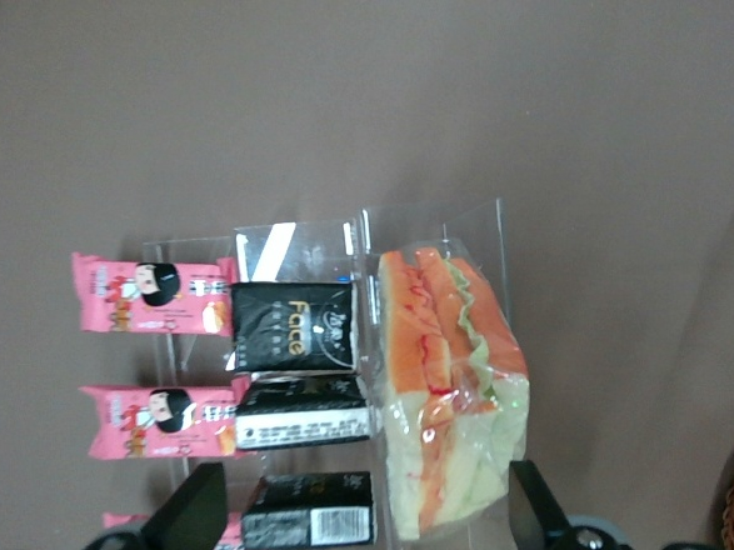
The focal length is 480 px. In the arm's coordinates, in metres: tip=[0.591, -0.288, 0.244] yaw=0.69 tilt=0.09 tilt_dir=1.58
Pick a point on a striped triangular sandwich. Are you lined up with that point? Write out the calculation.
Striped triangular sandwich: at (454, 389)
Going straight down, the gripper lands at: (372, 434)
Gap right in the picture ≈ 0.028 m
Gap up in the picture ≈ 0.023 m
Picture right, in the arm's axes = (cos(yaw), sin(yaw)) = (cos(0.69), sin(0.69)) = (0.771, 0.637)
Picture up, in the arm's axes = (-sin(yaw), cos(yaw)) = (-0.637, 0.771)
Move = gap right · picture right + gap up · picture up = 0.028 · (0.771, 0.637) + 0.023 · (-0.637, 0.771) = (0.007, 0.036) m
New position = tip + move = (0.591, -0.288) + (0.007, 0.036) = (0.598, -0.252) m
Distance to move = √(0.007² + 0.036²) = 0.037 m
Lined up (within 0.02 m)? 0.037 ≥ 0.02, so no
